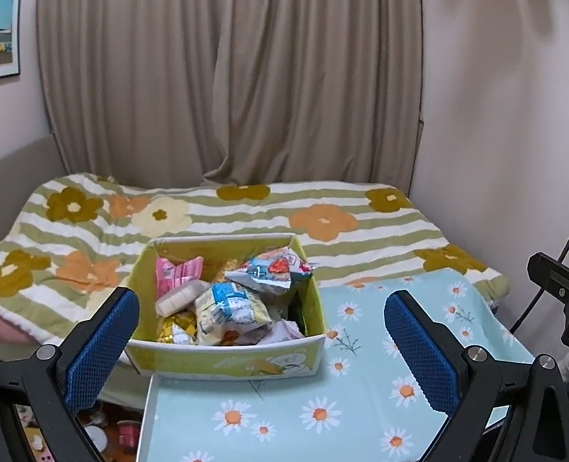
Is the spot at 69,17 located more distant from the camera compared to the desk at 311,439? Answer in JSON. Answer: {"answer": true}
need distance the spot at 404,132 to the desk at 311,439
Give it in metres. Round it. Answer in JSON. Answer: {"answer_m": 1.62}
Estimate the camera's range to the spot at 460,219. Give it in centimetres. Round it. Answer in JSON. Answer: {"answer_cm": 124}
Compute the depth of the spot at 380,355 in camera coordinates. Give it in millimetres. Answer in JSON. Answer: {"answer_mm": 502}
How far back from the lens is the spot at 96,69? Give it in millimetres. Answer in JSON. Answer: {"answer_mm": 1243}
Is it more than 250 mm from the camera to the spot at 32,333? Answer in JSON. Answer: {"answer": true}
